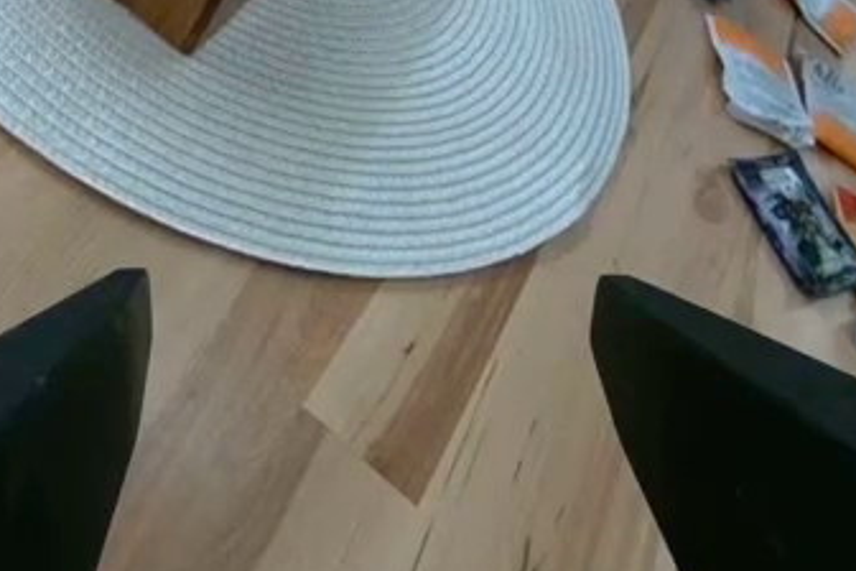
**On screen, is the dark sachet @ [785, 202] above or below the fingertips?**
Above

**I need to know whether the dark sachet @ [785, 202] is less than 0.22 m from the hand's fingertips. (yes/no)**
No

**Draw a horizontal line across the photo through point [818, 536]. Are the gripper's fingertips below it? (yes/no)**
No

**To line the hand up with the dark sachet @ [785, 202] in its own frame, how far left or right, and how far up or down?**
0.223 m to the right and 0.097 m down

